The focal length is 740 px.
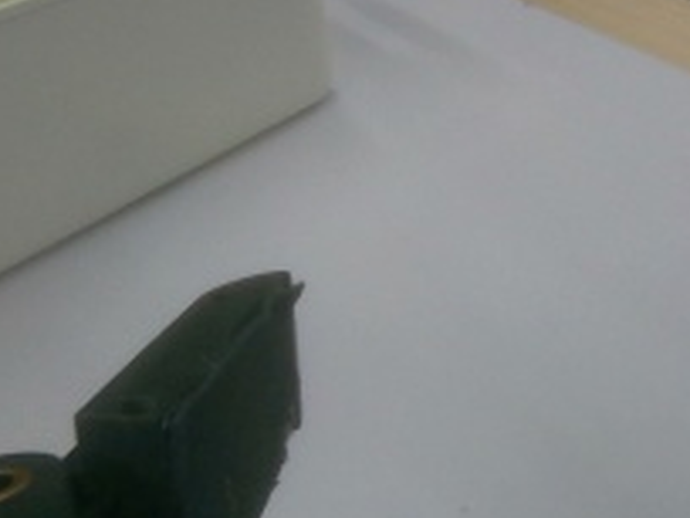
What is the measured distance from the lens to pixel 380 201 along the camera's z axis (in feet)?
1.007

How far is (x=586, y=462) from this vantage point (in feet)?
0.690

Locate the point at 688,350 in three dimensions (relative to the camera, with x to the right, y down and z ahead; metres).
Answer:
(0.114, 0.031, 0.229)

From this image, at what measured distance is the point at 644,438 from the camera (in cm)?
21.1

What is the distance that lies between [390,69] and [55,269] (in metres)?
0.178

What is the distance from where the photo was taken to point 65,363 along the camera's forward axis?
27.7cm

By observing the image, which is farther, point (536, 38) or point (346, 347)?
point (536, 38)

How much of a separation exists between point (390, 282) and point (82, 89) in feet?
0.431

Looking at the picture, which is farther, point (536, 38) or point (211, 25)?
point (536, 38)

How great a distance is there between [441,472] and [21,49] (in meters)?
0.197

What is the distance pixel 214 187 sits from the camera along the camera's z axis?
1.085 feet

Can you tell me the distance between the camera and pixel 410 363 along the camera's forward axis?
0.248 meters

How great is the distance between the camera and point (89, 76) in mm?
288

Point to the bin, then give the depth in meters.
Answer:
[38, 79], 0.279 meters

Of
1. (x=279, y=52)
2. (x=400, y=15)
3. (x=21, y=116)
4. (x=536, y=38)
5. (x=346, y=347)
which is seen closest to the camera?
(x=346, y=347)

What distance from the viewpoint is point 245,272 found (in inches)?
11.49

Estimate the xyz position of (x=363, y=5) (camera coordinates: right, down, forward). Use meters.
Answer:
(0.012, -0.144, 0.425)

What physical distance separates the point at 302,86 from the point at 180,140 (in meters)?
0.061
